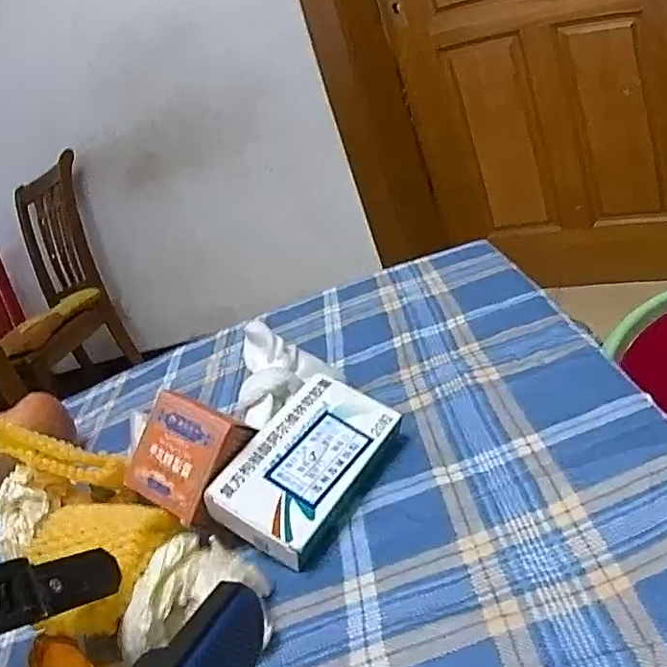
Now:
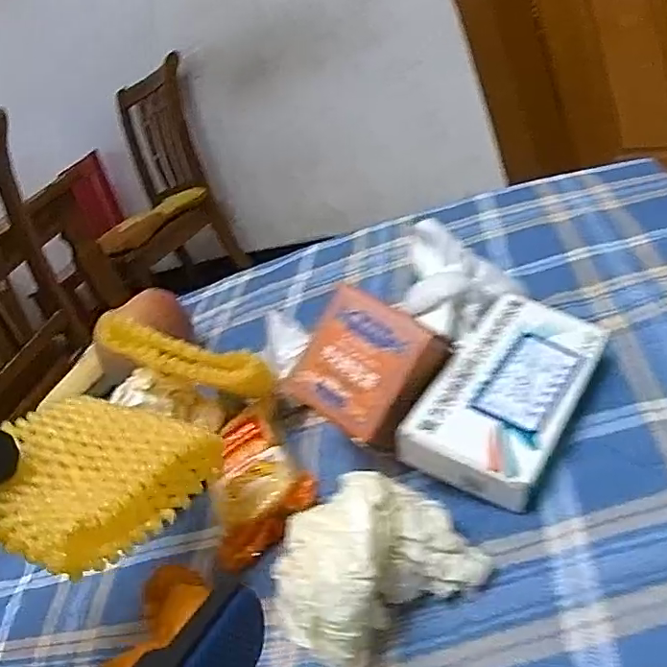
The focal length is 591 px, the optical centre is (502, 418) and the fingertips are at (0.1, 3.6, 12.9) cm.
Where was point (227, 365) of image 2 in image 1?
[91, 463]
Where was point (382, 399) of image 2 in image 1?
[197, 485]
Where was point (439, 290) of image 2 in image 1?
[263, 384]
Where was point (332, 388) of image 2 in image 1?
[159, 479]
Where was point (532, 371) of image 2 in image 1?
[323, 448]
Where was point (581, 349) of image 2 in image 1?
[373, 430]
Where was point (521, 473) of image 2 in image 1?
[296, 538]
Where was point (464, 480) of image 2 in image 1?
[264, 547]
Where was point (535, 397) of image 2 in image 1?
[322, 472]
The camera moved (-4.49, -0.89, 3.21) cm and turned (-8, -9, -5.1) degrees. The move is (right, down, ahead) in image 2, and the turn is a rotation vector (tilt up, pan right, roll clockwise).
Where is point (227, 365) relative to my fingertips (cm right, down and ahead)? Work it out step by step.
Same point in image 1: (91, 463)
Lens distortion: too large to triangulate
Depth by eye ≈ 24.3 cm
Right of the camera ≈ -12.3 cm
Down from the camera ≈ -2.4 cm
Offset = (right, down, depth) - fingertips = (-12.3, -2.4, 24.3) - (0.1, 3.6, 12.9) = (-12.4, -6.0, 11.4) cm
Between the fingers? no
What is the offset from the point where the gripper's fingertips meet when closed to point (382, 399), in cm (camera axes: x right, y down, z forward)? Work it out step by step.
Same point in image 1: (197, 485)
Lens distortion: too large to triangulate
Depth by eye ≈ 20.8 cm
Right of the camera = (x - centre x) * depth / focal length = (382 - 502) * 20.8 / 591 = -4.2 cm
Down from the camera = (y - centre y) * depth / focal length = (399 - 418) * 20.8 / 591 = -0.7 cm
Offset = (right, down, depth) - fingertips = (-4.2, -0.7, 20.8) - (0.1, 3.6, 12.9) = (-4.3, -4.3, 7.9) cm
Between the fingers? no
